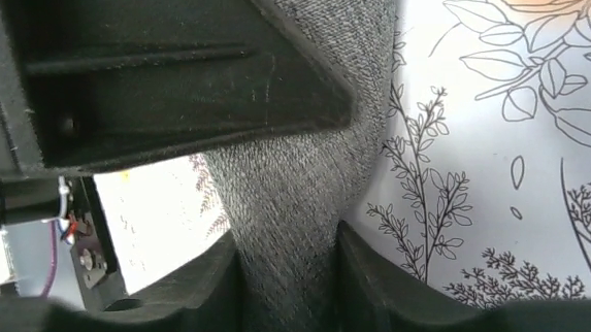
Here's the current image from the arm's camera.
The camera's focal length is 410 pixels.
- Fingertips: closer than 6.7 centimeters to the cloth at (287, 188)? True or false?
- True.
